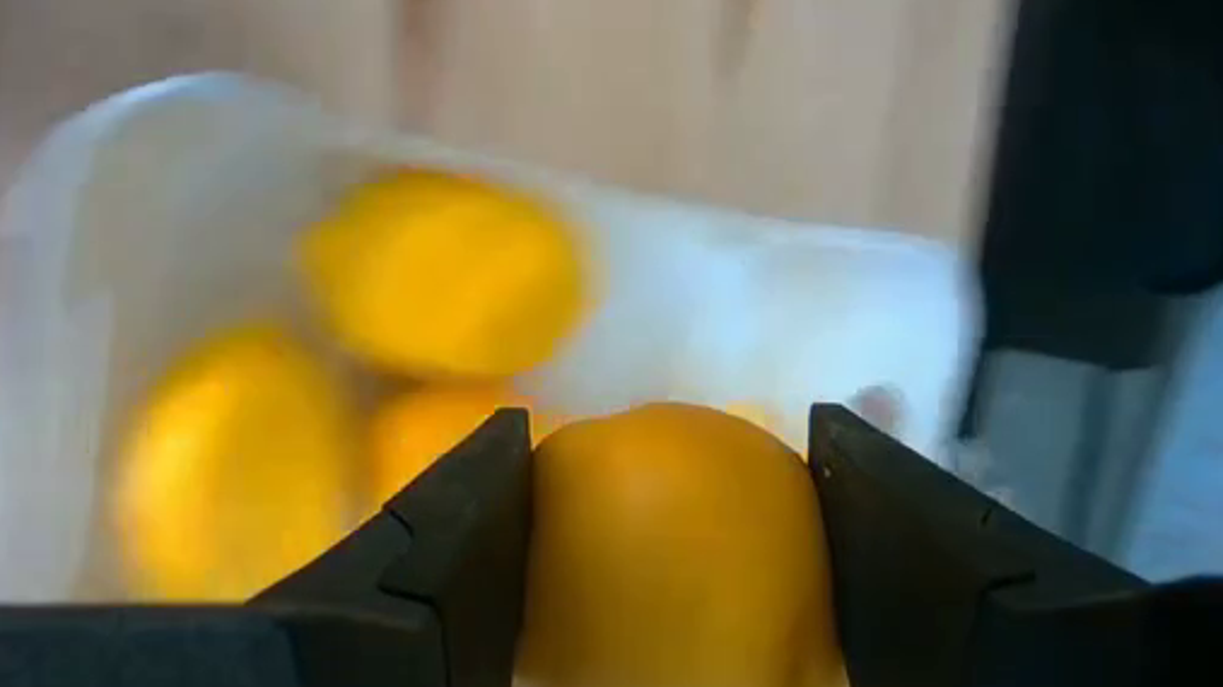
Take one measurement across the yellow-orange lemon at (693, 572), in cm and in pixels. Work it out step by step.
Real span ~ 3.4 cm
Opposite edges: (528, 571), (827, 574)
Span in pixels = sqrt((827 - 528)**2 + (574 - 571)**2) = 299 px
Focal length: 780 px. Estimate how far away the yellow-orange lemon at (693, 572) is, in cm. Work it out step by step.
Depth = focal length * real span / span in pixels = 780 * 3.4 / 299 = 8.9 cm
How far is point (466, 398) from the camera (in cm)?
18.0
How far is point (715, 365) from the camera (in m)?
0.264
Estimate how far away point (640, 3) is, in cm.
23.0
